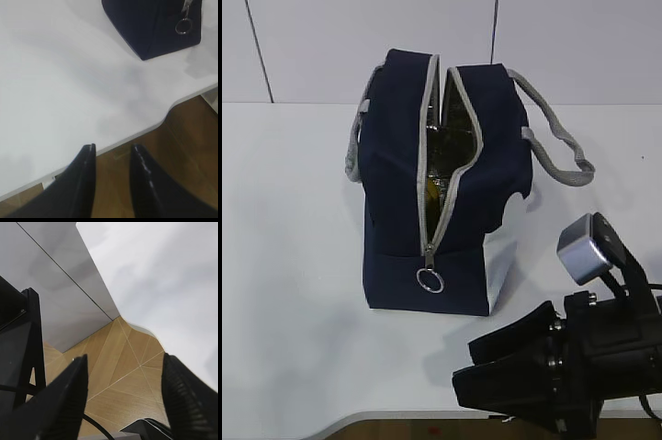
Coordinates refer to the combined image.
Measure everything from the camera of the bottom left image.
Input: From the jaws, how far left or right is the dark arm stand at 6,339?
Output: That's 0.21 metres left.
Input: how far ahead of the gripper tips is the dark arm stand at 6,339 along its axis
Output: It's 0.27 metres.
